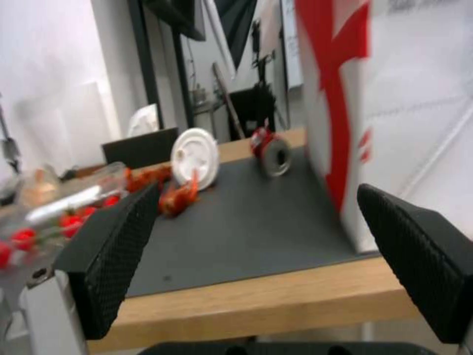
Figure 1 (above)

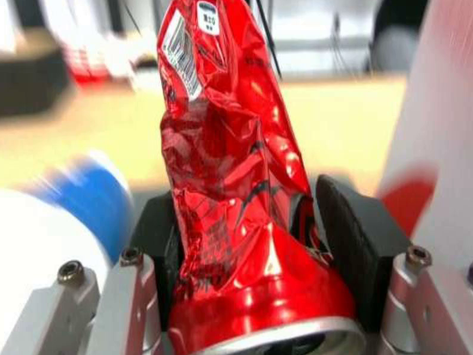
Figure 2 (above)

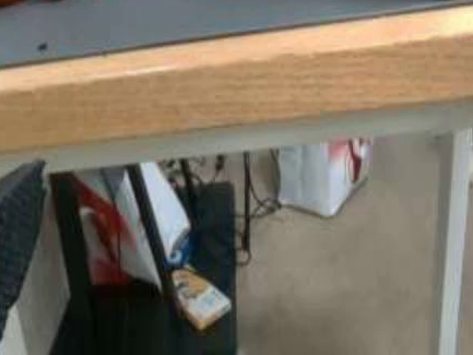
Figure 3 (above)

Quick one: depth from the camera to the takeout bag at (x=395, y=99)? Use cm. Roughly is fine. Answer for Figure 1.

18 cm

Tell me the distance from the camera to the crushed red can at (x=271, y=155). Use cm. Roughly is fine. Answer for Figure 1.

44 cm

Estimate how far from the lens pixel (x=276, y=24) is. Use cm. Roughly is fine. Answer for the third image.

24 cm

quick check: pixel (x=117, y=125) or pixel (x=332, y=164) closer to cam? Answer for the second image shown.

pixel (x=332, y=164)

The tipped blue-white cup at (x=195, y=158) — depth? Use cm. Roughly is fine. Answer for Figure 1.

45 cm

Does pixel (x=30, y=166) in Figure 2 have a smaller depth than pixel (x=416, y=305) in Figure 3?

yes

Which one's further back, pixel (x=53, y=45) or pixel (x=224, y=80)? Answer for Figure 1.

pixel (x=224, y=80)

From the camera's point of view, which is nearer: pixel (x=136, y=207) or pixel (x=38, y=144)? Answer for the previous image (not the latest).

pixel (x=136, y=207)

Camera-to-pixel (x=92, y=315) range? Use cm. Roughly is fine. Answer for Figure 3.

127 cm

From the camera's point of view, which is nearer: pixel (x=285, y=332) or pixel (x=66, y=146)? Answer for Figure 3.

pixel (x=66, y=146)

